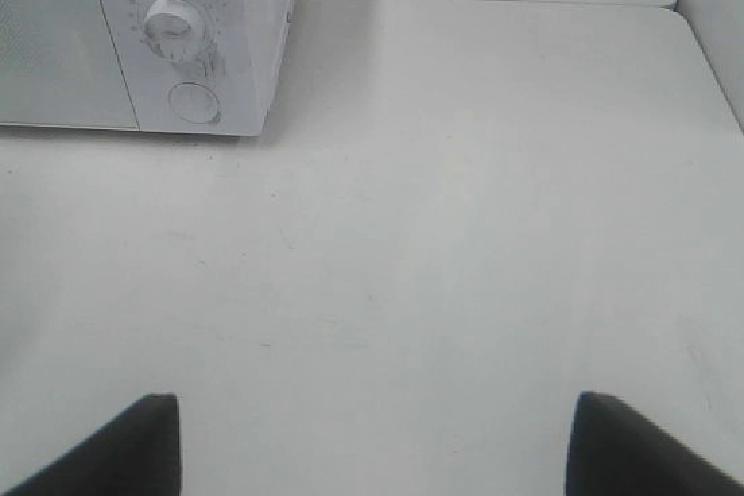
Input: Would you mind estimating how wide the round door button at (193, 103) is, in mm? A rough figure will do. Tell me briefly.
Output: About 35 millimeters.
Input: Work out how far the round door button at (193, 103) is from the camera's viewpoint. Answer in mm. A rough figure will do. Tell me briefly.
Output: About 492 millimeters.
